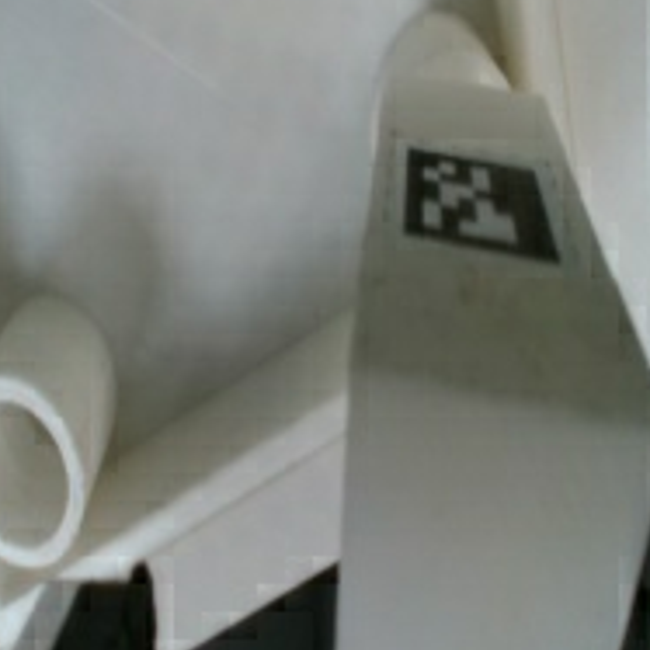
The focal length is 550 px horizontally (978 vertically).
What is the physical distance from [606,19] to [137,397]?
132 millimetres

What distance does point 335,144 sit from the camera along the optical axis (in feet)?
0.47

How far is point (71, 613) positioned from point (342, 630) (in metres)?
0.04

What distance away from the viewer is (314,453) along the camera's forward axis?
138mm

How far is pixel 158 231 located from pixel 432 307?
10.7cm

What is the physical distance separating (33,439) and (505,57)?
13.7cm

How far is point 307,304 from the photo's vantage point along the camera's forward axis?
0.508 feet

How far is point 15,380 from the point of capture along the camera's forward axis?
0.14m

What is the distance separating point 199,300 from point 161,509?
33 millimetres

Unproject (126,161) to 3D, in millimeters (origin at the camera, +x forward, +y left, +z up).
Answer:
(145, 51, 24)

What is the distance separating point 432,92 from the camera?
0.334 feet

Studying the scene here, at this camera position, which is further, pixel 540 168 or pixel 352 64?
pixel 352 64

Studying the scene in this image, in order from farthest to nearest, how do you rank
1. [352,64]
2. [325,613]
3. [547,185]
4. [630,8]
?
1. [325,613]
2. [352,64]
3. [630,8]
4. [547,185]

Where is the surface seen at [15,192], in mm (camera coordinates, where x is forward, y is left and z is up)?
(147, 80, 19)

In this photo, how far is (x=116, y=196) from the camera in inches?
5.79

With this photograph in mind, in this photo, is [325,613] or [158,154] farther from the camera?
[325,613]

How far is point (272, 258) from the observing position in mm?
152

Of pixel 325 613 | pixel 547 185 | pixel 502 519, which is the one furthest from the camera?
pixel 325 613

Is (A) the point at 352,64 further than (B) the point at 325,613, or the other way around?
(B) the point at 325,613

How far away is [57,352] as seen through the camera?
0.15 meters

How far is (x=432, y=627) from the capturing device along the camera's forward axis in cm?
6.2

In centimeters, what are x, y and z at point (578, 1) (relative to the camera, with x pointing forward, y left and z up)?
(10.9, -5.1, 3.7)

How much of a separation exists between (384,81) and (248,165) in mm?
37
